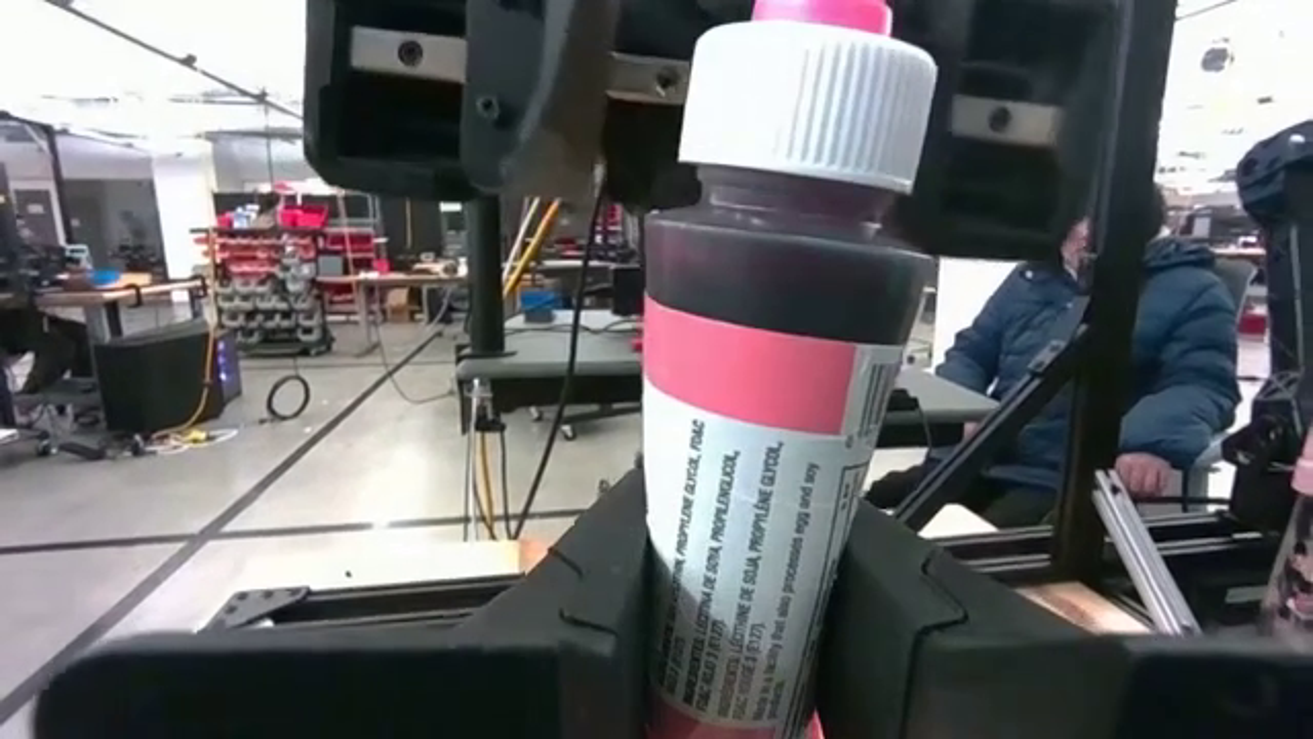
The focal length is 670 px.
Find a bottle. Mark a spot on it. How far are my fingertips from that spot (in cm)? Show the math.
Where the fingertips would meet: pixel (724, 492), depth ≈ 11.0 cm
Bottle: pixel (786, 288), depth ≈ 6.6 cm
Forward = object depth − fingertip depth = 6.6 − 11.0 = -4.4 cm
Right of the fingertips ≈ 0.2 cm
Down from the fingertips ≈ -2.8 cm
Distance = √(forward² + right² + down²) = √((-4.4)² + 0.2² + (-2.8)²) = 5.2 cm
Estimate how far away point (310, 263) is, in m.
4.875
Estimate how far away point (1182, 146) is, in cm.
441.8
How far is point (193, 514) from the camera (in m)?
2.690
